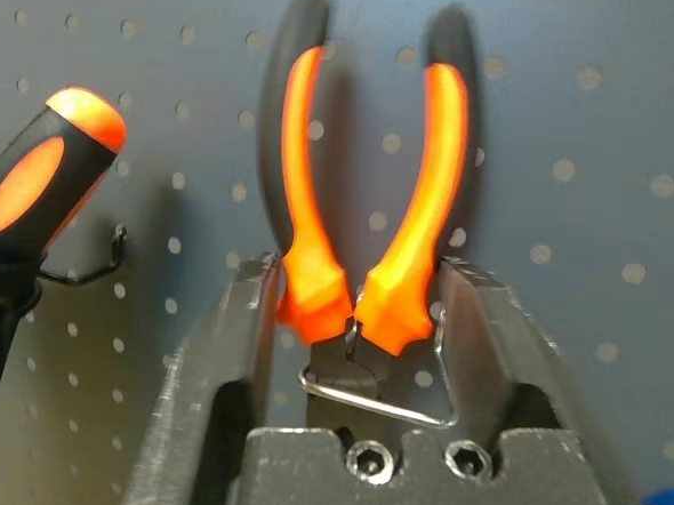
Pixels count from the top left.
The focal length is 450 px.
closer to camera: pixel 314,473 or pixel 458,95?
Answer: Pixel 314,473
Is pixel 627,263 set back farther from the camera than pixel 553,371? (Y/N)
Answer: Y
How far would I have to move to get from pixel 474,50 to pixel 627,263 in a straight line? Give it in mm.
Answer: Approx. 75 millimetres
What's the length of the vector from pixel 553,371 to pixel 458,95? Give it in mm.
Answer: Approx. 74 millimetres
